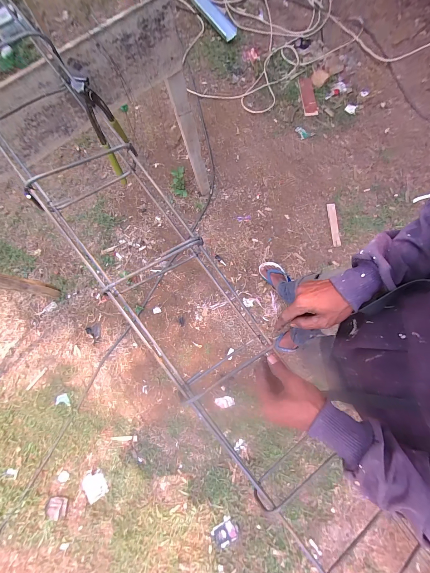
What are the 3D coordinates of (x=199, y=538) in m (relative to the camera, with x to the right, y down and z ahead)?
(-0.071, 1.154, 1.130)

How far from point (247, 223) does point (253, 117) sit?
675mm

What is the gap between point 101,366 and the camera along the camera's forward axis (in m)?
1.220

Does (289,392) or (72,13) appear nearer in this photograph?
(289,392)

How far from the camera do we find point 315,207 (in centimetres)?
135.6

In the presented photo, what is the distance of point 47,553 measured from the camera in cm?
112.0

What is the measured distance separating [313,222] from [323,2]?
154.8cm

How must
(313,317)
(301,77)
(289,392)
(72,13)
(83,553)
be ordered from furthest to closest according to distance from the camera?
(72,13) → (301,77) → (83,553) → (313,317) → (289,392)

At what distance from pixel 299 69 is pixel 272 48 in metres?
0.228

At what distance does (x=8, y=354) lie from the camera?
130.9cm

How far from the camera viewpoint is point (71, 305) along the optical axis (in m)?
1.298

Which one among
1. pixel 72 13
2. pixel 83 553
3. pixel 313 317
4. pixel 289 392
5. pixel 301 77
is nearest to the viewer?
pixel 289 392

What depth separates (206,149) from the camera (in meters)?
1.409

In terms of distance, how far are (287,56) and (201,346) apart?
1.875m

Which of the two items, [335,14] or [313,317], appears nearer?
[313,317]

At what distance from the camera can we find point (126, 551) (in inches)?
43.85

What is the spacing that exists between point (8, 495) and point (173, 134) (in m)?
2.062

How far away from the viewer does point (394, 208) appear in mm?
1367

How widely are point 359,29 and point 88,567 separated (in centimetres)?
326.5

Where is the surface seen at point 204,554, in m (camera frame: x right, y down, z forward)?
(-0.049, 1.209, 1.114)

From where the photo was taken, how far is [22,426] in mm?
1230

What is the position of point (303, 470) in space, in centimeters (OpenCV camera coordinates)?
(40.4, 84.3, 113.0)

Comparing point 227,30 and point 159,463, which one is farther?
point 227,30
